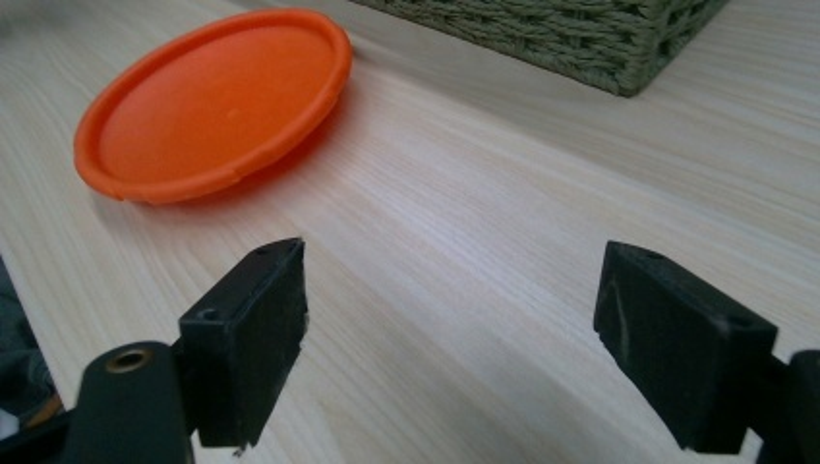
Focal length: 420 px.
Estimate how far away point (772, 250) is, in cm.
13.8
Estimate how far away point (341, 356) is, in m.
0.146
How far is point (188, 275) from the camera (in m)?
0.180
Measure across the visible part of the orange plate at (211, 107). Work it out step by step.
Actual size ≈ 14.6 cm
Edges: (79, 174), (347, 40)
Apparent size = √((347 − 79)² + (174 − 40)²) = 300 px
